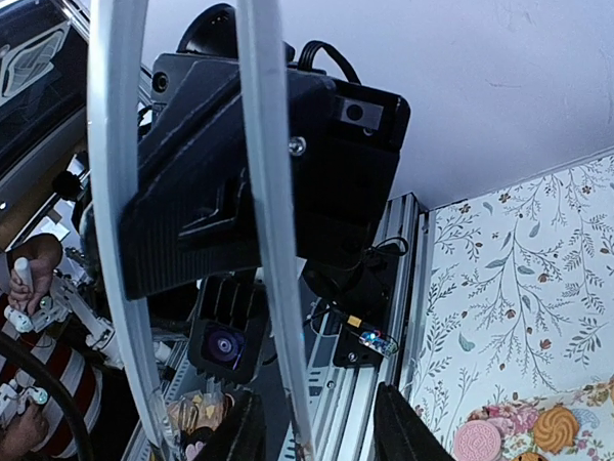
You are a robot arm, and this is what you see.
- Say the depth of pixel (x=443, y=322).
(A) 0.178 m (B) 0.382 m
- B
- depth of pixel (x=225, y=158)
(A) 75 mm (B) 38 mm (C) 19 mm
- A
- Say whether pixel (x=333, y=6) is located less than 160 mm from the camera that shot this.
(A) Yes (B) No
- B
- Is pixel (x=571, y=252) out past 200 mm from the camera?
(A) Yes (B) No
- A
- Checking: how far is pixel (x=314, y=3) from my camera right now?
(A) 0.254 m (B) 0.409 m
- B
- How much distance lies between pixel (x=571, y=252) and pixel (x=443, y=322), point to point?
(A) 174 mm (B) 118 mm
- A
